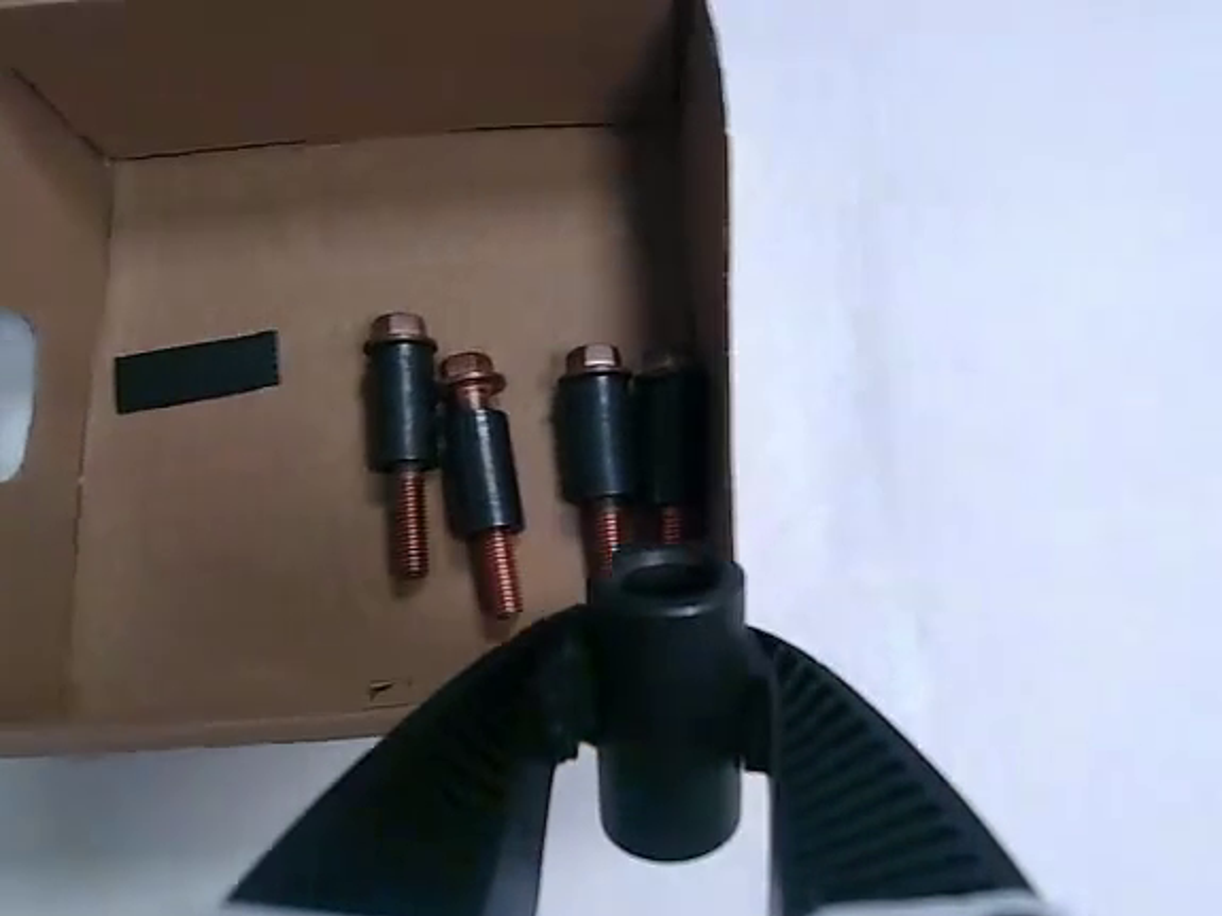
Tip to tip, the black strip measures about 1.9 inches.
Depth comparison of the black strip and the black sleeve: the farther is the black strip.
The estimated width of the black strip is 0.7 inches.
